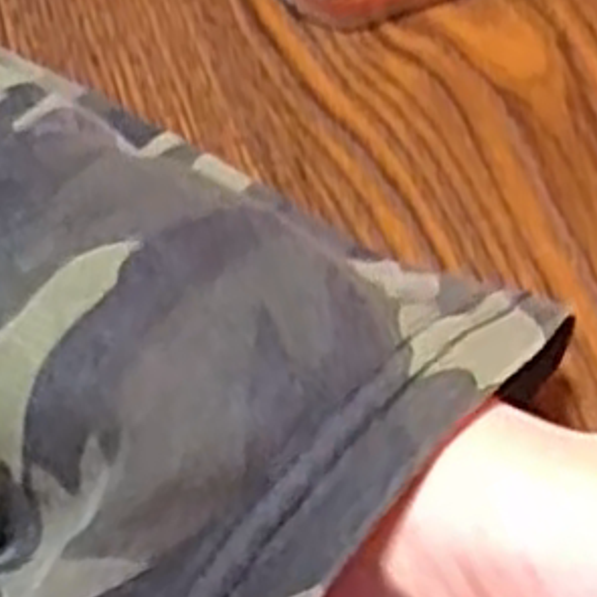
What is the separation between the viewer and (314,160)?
31.9cm

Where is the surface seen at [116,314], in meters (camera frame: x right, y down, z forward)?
(-0.027, 0.002, 0.216)

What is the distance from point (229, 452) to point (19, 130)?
76 mm

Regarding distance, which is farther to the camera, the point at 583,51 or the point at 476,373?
the point at 583,51

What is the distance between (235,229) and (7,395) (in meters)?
0.044

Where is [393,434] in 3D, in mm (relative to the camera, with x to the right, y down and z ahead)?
(14, 19, 204)

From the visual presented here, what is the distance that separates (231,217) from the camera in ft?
0.762

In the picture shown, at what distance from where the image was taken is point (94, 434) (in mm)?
209

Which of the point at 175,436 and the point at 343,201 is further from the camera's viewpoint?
the point at 343,201

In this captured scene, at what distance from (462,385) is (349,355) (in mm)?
18

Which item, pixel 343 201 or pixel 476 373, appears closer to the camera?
pixel 476 373

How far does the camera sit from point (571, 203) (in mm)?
311

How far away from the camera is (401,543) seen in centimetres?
20.4

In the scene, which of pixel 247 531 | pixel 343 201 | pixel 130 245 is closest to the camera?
pixel 247 531

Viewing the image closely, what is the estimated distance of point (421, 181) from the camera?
0.314 m

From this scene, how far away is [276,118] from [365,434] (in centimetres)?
13.6

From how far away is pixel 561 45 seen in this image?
344 mm

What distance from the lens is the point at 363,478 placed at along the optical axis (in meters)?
0.201

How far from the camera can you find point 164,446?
0.203m

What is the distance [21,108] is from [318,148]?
8.8 centimetres

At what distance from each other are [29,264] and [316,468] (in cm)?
5.7

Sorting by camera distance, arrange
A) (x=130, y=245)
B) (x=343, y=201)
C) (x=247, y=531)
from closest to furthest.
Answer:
1. (x=247, y=531)
2. (x=130, y=245)
3. (x=343, y=201)

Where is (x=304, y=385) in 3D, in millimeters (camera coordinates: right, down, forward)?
(1, 12, 204)
